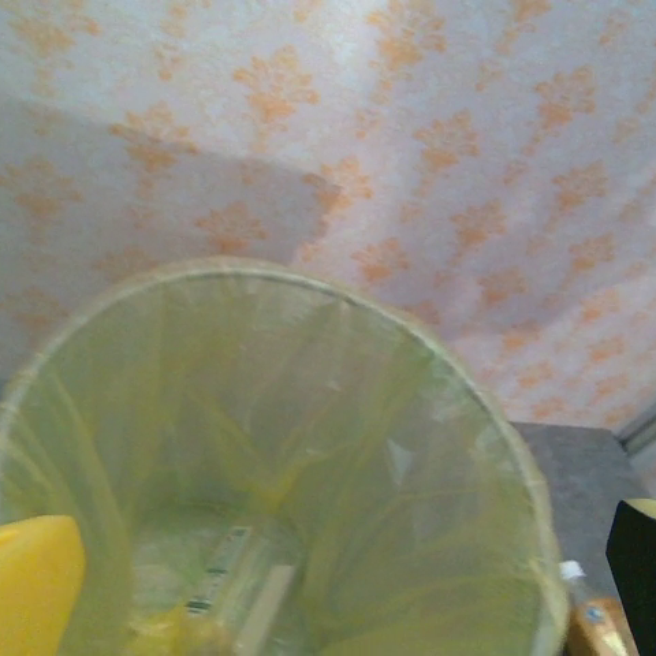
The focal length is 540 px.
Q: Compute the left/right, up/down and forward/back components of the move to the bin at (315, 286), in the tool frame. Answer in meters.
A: The gripper should go 0.019 meters left, 0.052 meters down and 0.250 meters forward.
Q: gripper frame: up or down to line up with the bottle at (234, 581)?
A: The gripper should go down.
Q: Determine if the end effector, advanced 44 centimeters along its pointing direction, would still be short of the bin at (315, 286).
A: Nope.
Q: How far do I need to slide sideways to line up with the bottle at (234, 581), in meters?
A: 0.086 meters left, approximately.
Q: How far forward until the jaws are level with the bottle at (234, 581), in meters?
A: Something like 0.224 meters.
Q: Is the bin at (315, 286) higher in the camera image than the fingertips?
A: Yep.
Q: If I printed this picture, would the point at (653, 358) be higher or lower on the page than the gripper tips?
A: The point at (653, 358) is higher in the picture.
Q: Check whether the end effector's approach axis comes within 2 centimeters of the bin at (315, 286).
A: Nope.
